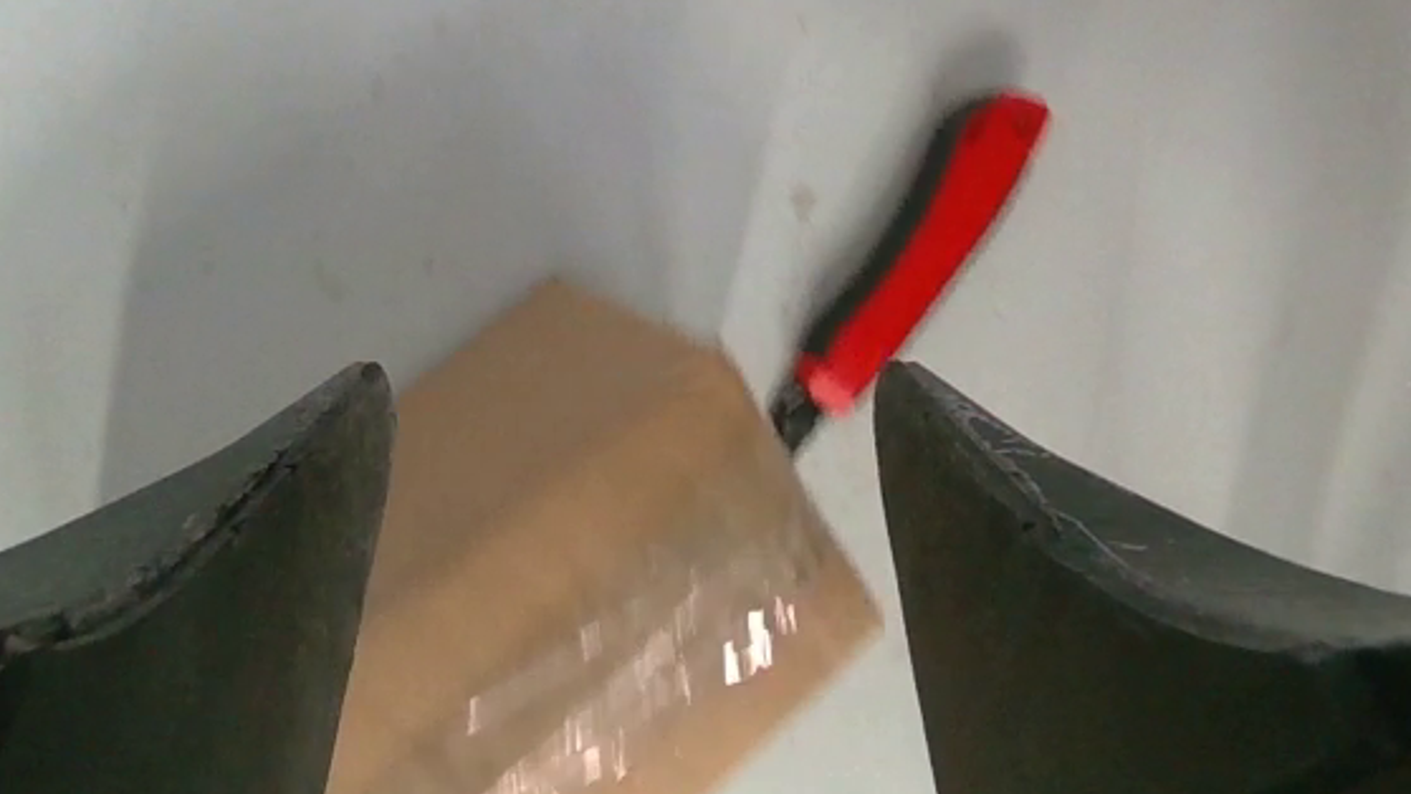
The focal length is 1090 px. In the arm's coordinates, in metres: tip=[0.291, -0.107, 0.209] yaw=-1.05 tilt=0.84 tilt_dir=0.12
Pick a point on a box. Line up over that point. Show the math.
Box: at (615, 592)
Where the gripper would land: (371, 234)
Gap right in the picture ≈ 0.034 m
Gap up in the picture ≈ -0.074 m
Picture right, in the arm's axes = (cos(yaw), sin(yaw)) = (cos(-1.05), sin(-1.05)) = (0.498, -0.867)
Picture up, in the arm's axes = (-sin(yaw), cos(yaw)) = (0.867, 0.498)
Move = gap right * picture right + gap up * picture up = 0.034 * (0.498, -0.867) + (-0.074) * (0.867, 0.498) = (-0.047, -0.066) m
Target = tip + move = (0.291, -0.107) + (-0.047, -0.066) = (0.244, -0.173) m
Length of the move = sqrt((-0.047)^2 + (-0.066)^2) = 0.081 m
Lined up to begin with (within 0.02 m)? 0.081 >= 0.02, so no
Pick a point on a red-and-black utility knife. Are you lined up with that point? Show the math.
Red-and-black utility knife: at (987, 135)
Where the gripper would land: (371, 234)
Gap right in the picture ≈ 0.224 m
Gap up in the picture ≈ 0.028 m
Picture right, in the arm's axes = (cos(yaw), sin(yaw)) = (cos(-1.05), sin(-1.05)) = (0.498, -0.867)
Picture up, in the arm's axes = (-sin(yaw), cos(yaw)) = (0.867, 0.498)
Move = gap right * picture right + gap up * picture up = 0.224 * (0.498, -0.867) + 0.028 * (0.867, 0.498) = (0.136, -0.180) m
Target = tip + move = (0.291, -0.107) + (0.136, -0.180) = (0.427, -0.287) m
Length of the move = sqrt(0.136^2 + (-0.180)^2) = 0.226 m
Lined up (within 0.02 m)? 0.226 >= 0.02, so no
